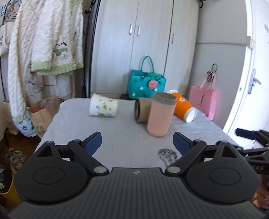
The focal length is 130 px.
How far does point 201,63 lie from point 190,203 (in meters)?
1.37

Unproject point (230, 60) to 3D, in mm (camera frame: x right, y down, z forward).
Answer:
(770, -350, 753)

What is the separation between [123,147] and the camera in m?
0.27

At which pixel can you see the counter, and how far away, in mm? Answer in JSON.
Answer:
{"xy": [117, 134], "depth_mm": 317}

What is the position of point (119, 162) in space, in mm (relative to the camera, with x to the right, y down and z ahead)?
(-32, 117, 231)

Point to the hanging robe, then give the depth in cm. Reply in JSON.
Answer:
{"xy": [45, 42], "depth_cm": 44.9}

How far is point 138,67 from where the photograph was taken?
43.43 inches

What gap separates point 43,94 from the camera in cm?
106.1

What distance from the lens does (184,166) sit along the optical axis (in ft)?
0.20

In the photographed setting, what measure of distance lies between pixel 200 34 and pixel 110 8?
97.3cm

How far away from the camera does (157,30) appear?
3.298 feet

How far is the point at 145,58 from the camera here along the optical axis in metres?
1.07

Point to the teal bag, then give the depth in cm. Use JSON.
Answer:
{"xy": [146, 85], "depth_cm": 97.7}

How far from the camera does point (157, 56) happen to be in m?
1.11

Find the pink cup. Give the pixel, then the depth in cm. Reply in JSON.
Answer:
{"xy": [160, 116], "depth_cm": 30.3}

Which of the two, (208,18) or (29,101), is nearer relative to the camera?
(208,18)

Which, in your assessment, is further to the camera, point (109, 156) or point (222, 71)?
point (222, 71)

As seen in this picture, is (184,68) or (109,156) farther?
(184,68)

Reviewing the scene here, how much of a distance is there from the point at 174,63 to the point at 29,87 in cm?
150.3

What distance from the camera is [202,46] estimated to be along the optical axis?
1.10m

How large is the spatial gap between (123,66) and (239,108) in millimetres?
1060

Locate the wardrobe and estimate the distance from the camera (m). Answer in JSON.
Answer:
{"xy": [151, 50], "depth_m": 1.071}
